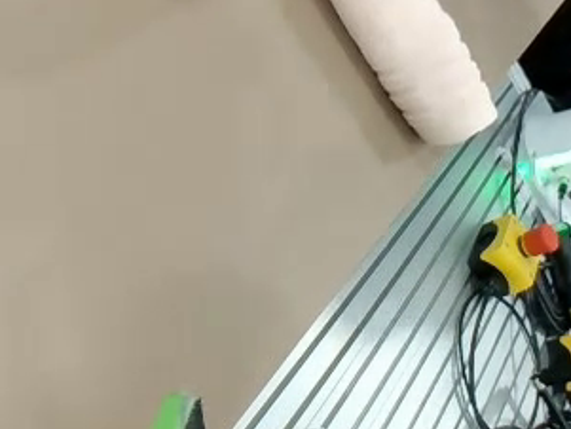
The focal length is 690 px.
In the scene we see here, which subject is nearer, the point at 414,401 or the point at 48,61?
the point at 48,61

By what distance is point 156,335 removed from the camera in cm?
36.1

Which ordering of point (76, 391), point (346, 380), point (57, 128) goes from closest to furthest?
point (76, 391), point (57, 128), point (346, 380)

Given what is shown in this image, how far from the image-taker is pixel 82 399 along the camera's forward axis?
0.32m

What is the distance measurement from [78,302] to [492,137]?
0.79m

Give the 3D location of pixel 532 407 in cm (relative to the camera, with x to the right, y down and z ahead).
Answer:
(32.6, 26.1, 85.7)

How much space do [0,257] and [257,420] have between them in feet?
1.01

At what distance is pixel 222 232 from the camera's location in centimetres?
41.2

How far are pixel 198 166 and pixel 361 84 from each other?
19.2 cm

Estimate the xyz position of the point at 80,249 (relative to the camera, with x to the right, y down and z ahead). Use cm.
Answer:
(-10.6, 1.8, 34.4)

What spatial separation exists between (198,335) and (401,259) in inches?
16.34

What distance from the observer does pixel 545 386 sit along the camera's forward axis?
886 mm

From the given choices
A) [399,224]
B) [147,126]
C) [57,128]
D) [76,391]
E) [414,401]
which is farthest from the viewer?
[399,224]

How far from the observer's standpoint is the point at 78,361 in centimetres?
32.6

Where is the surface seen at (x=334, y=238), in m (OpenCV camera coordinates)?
(0.034, 0.016, 0.476)

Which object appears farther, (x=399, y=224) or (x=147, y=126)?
(x=399, y=224)

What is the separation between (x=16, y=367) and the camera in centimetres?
30.3

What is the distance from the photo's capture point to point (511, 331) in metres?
0.88

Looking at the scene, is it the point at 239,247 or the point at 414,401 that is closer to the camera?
the point at 239,247

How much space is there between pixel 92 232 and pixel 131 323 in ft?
0.17

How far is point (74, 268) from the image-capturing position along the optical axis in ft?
1.11

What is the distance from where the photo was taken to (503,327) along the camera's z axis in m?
0.86

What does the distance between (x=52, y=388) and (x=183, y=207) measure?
5.21 inches
